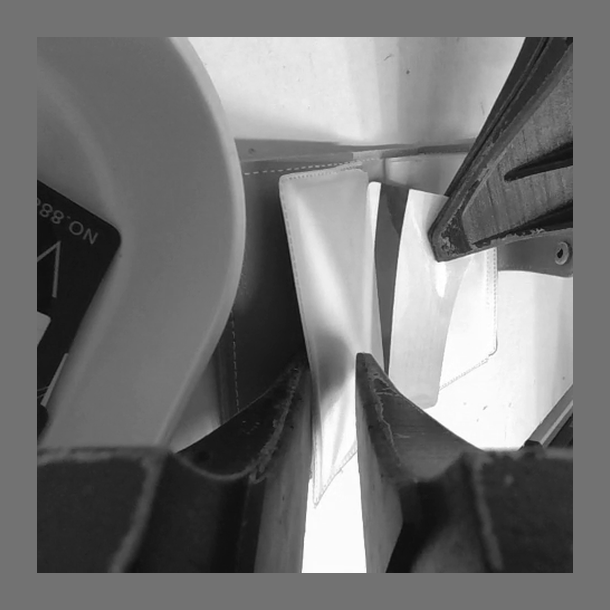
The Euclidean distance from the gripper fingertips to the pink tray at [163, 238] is 72 millimetres.
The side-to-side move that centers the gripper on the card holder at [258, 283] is 21 millimetres left.
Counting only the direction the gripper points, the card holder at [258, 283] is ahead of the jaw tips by 11 millimetres.
